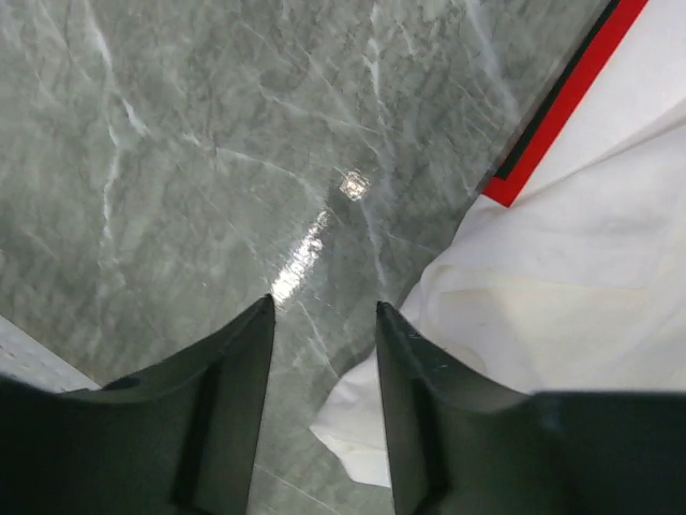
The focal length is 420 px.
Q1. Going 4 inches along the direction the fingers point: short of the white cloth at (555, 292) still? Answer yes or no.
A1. no

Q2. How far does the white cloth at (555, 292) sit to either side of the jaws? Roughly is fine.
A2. It comes to 4 inches to the right.

